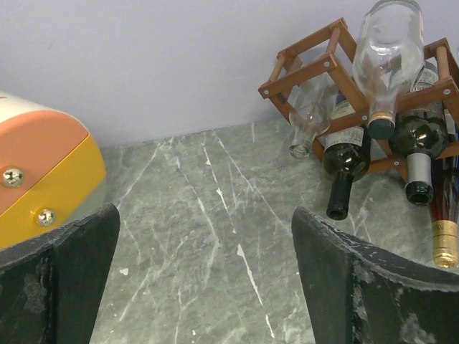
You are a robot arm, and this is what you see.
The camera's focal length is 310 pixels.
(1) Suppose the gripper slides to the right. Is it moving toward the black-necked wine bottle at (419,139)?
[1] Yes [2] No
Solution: 1
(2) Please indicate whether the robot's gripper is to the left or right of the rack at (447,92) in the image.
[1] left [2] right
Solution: 1
